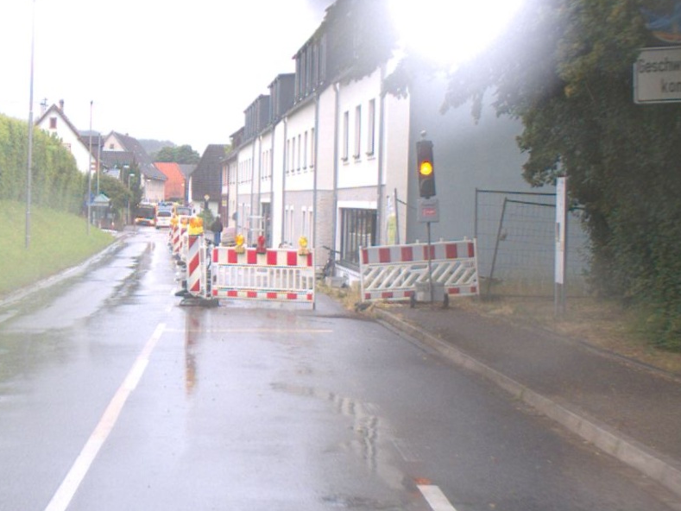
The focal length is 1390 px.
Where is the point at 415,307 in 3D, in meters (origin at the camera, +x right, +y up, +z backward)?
(1.21, -0.81, -22.97)

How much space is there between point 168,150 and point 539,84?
10254 mm

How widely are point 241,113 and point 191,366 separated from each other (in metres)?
4.75

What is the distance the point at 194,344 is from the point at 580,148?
37.2 ft

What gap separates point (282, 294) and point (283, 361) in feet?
3.92

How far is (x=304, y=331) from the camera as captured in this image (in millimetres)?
25770

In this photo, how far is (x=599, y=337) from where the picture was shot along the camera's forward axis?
16944 millimetres

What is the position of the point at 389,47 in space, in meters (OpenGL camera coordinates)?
(0.93, 3.81, -26.95)

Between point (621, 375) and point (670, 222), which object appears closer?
point (621, 375)

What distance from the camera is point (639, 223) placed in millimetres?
17698

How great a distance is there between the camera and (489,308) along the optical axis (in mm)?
22339

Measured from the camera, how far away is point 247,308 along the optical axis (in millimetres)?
24722

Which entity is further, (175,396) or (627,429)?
(175,396)

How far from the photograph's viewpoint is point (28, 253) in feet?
132

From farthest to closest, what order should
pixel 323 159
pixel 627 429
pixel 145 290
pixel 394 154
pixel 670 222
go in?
pixel 323 159, pixel 394 154, pixel 145 290, pixel 670 222, pixel 627 429

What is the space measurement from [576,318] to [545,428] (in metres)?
9.02

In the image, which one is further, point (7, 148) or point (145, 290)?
point (7, 148)

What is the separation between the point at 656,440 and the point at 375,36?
52.4ft

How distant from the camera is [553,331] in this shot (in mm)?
18159

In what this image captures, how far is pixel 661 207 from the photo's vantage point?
55.3 feet

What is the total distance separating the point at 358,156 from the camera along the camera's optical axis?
38393 millimetres

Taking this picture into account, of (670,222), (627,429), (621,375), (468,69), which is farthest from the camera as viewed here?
(468,69)

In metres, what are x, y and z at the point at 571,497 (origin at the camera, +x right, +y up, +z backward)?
(1.30, -1.30, -8.05)
